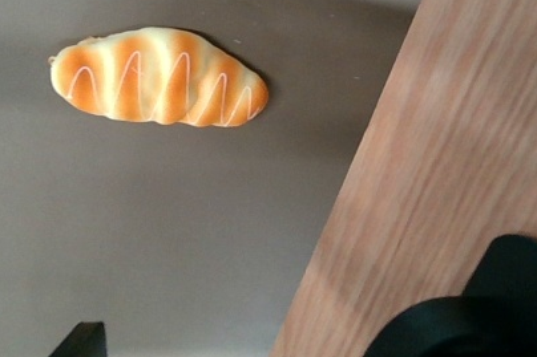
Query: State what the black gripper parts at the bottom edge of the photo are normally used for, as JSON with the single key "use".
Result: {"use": "gripping and picking up objects"}
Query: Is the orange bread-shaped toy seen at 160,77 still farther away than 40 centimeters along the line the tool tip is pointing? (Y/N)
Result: N
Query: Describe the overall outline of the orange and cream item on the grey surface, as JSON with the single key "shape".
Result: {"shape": "elongated oval"}
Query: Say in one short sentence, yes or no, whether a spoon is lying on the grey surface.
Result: No, there is no spoon on the grey surface.
